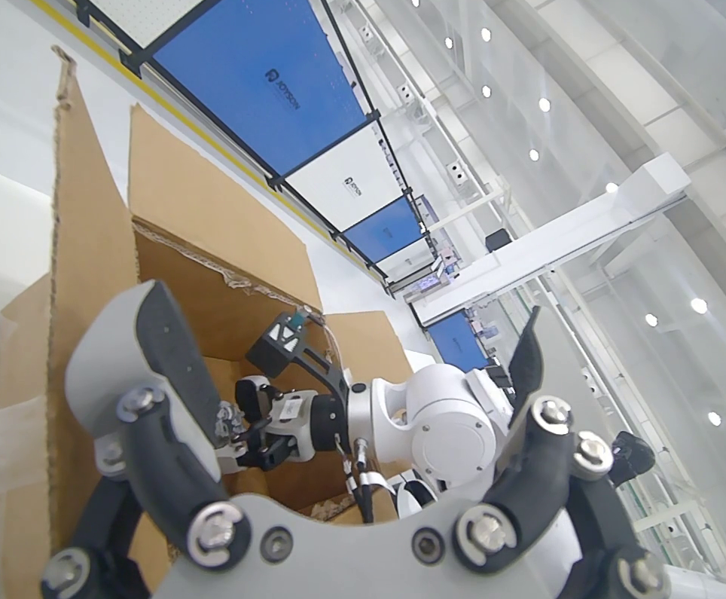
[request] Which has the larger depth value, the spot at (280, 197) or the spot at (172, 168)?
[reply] The spot at (280, 197).
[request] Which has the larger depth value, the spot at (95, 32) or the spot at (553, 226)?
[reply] The spot at (553, 226).
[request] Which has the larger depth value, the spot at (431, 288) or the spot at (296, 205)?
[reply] The spot at (431, 288).
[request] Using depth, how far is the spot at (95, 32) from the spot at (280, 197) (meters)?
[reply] Roughly 1.76m.
